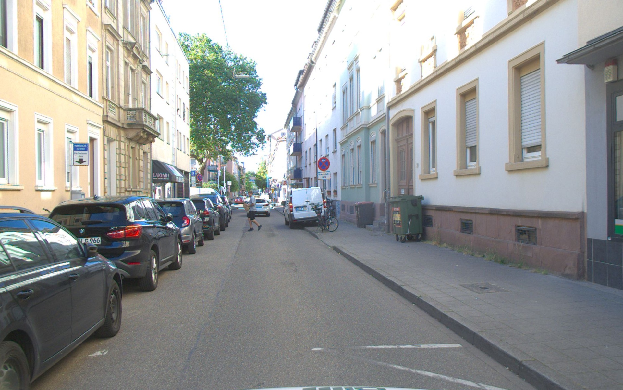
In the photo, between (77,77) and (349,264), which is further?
(77,77)

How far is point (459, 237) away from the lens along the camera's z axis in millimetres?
13242

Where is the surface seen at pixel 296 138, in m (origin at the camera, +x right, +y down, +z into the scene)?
(-2.47, -6.28, 65.16)

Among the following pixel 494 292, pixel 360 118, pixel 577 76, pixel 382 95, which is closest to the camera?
pixel 494 292

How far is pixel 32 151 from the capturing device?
49.5 feet

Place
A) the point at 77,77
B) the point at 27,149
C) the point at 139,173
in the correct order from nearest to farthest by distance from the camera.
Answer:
the point at 27,149, the point at 77,77, the point at 139,173

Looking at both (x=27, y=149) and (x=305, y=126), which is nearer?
(x=27, y=149)

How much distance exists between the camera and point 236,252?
1490cm

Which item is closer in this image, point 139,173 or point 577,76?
point 577,76

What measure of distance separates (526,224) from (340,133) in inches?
901

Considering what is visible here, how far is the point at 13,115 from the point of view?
557 inches

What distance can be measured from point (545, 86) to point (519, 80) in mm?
1196

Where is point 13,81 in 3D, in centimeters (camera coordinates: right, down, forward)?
(-809, -279, 1398)

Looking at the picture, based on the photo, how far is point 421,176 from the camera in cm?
1637

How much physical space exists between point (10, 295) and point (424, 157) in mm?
13941

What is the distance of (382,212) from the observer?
864 inches

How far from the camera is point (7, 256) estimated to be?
3.67 m

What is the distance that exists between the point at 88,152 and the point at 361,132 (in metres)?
12.2

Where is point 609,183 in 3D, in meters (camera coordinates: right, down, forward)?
(4.39, -0.12, 7.86)

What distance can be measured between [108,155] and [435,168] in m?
15.6

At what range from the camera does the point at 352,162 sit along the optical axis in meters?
27.6

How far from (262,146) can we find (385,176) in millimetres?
55092

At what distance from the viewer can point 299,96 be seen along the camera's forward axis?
58.6 m
